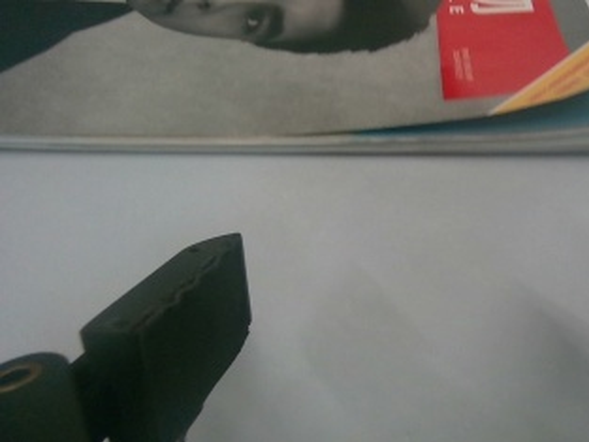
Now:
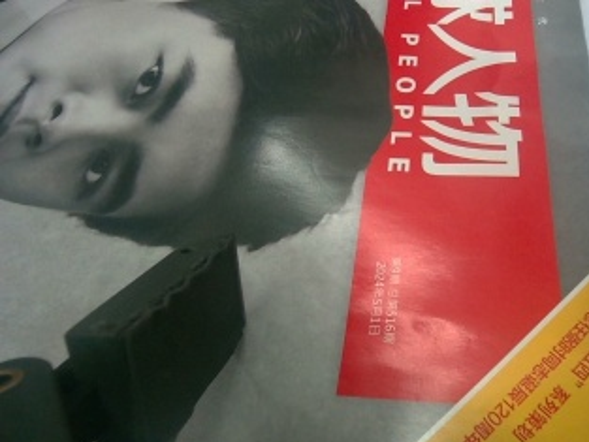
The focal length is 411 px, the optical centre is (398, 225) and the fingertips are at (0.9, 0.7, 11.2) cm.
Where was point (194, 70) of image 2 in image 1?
out of view
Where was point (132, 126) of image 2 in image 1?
out of view
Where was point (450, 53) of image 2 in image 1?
out of view
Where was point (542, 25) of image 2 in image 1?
out of view
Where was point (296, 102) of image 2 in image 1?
out of view
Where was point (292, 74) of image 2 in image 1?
out of view
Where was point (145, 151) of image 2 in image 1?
[285, 9]
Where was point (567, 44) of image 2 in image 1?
out of view
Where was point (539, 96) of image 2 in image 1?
out of view
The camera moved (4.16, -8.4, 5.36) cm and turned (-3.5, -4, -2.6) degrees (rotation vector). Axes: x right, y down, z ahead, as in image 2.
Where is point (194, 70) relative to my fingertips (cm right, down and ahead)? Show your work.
In image 1: out of view, so can't triangulate
Estimated depth ≈ 13.1 cm
Right of the camera = (x - centre x) · depth / focal length = (194 - 398) · 13.1 / 411 = -6.5 cm
Down from the camera = (y - centre y) · depth / focal length = (70 - 225) · 13.1 / 411 = -4.9 cm
From the fingertips = (right, down, depth) - fingertips = (-6.5, -4.9, 13.1) - (0.9, 0.7, 11.2) = (-7.4, -5.6, 1.9) cm
If I closed now, would that point be between the fingertips? no
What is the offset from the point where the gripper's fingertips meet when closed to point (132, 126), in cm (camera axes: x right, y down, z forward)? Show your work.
In image 1: out of view, so can't triangulate
Estimated depth ≈ 12.2 cm
Right of the camera = (x - centre x) · depth / focal length = (132 - 398) · 12.2 / 411 = -7.9 cm
Down from the camera = (y - centre y) · depth / focal length = (126 - 225) · 12.2 / 411 = -2.9 cm
From the fingertips = (right, down, depth) - fingertips = (-7.9, -2.9, 12.2) - (0.9, 0.7, 11.2) = (-8.8, -3.6, 1.0) cm
If I closed now, would that point be between the fingertips? no
